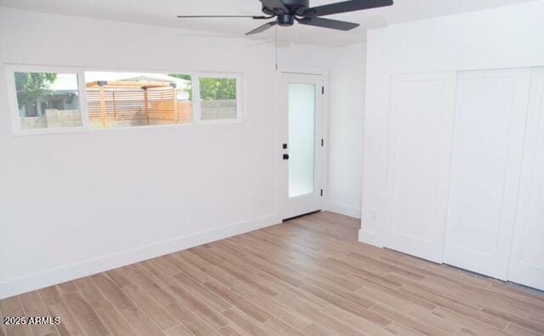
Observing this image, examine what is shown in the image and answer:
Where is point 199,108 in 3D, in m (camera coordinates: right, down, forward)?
(-0.92, -0.76, 4.57)

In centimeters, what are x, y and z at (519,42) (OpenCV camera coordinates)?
(229, -116, 332)

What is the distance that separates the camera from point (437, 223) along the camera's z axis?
4.08 m

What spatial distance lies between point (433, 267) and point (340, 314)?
1507 millimetres

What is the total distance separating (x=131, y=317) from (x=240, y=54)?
338cm

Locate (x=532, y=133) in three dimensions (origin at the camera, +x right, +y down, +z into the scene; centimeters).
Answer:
(244, -32, 337)

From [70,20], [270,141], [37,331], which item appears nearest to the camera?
[37,331]

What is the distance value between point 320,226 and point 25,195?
12.1ft

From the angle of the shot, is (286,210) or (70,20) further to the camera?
(286,210)

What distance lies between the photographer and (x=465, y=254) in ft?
12.8

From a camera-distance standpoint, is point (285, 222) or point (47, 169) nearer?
point (47, 169)

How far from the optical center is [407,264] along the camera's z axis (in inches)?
161

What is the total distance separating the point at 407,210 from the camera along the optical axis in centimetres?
432

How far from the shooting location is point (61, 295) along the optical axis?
3.46 m

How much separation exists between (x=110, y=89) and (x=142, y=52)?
1.78 ft

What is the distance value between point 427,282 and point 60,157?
3905mm

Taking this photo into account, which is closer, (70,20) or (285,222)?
(70,20)

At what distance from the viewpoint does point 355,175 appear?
5.70 meters

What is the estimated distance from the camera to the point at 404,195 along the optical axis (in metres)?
4.34

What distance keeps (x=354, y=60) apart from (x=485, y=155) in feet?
8.42

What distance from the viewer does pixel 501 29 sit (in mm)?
3400

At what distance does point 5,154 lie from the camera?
10.8ft

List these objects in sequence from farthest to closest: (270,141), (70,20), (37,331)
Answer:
(270,141)
(70,20)
(37,331)
